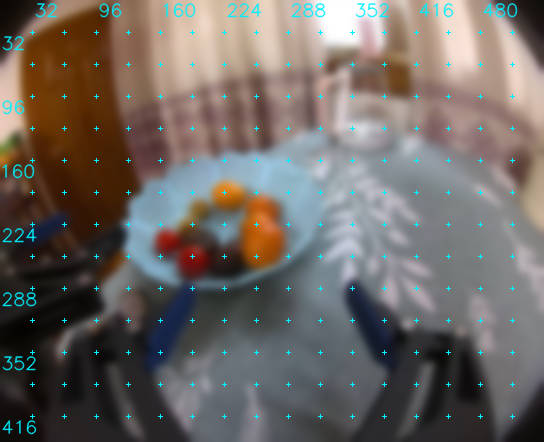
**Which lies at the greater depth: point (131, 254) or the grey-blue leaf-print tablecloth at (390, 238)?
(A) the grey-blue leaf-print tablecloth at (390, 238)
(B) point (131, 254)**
(A) the grey-blue leaf-print tablecloth at (390, 238)

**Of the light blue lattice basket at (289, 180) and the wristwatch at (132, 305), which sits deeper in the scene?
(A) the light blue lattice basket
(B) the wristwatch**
(A) the light blue lattice basket

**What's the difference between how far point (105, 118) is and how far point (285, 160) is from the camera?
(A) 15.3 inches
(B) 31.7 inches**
(B) 31.7 inches

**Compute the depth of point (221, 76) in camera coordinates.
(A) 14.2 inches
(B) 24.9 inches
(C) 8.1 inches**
(B) 24.9 inches

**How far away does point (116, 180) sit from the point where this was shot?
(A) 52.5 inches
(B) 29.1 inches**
(A) 52.5 inches

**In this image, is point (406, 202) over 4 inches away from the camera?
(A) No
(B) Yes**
(B) Yes

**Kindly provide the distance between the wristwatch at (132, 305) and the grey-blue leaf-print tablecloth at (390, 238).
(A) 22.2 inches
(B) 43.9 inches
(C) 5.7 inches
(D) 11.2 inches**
(D) 11.2 inches

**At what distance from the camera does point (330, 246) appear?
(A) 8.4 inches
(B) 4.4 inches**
(A) 8.4 inches

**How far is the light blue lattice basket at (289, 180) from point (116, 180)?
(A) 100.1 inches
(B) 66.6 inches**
(B) 66.6 inches

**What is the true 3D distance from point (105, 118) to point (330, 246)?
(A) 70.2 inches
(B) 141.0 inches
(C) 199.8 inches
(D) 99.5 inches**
(A) 70.2 inches

